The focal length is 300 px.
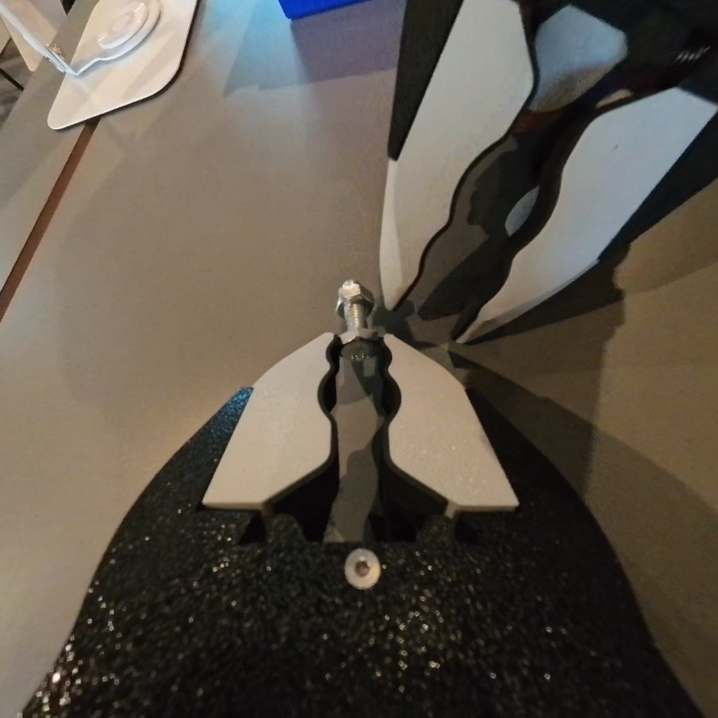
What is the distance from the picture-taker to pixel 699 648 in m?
0.09

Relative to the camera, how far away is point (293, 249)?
18.2 cm

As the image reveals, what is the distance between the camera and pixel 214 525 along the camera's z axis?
0.195ft

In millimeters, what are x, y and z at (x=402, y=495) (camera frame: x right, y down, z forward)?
(10, 32, 71)

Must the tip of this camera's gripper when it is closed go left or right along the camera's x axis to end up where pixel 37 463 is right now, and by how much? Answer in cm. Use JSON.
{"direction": "left", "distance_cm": 20.0}

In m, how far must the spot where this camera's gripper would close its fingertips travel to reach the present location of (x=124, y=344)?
0.16

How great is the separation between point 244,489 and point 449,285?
0.413 feet

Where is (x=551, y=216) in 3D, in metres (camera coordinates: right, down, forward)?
(0.061, -0.045, 0.095)

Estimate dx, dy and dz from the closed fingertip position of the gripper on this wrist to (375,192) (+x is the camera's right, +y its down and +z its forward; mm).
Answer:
(10, -89, 33)

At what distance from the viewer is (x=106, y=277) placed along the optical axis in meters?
0.22

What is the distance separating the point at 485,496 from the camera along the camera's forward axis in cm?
6.5

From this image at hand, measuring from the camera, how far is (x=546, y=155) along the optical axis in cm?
15.3

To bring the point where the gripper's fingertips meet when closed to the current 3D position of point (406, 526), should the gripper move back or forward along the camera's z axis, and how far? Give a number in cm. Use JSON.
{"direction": "back", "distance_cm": 2.1}

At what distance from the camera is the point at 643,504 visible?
0.347ft

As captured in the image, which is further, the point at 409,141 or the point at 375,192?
the point at 375,192

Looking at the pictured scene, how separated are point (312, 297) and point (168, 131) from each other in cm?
22.4

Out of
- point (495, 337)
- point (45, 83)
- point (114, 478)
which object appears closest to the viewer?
point (495, 337)

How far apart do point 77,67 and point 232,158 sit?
278 mm

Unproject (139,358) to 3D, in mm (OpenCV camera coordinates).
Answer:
(-139, 0, 190)

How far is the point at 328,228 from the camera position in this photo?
17.9 cm

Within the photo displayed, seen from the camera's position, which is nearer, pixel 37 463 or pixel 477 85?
pixel 477 85

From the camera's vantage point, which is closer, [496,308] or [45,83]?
[496,308]

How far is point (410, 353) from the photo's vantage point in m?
0.11

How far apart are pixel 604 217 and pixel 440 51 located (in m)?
0.07

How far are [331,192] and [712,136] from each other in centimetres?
16.0

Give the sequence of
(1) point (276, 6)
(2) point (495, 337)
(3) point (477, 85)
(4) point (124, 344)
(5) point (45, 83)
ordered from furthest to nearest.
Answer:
(5) point (45, 83), (1) point (276, 6), (4) point (124, 344), (2) point (495, 337), (3) point (477, 85)

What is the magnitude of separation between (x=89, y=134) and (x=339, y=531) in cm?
41.3
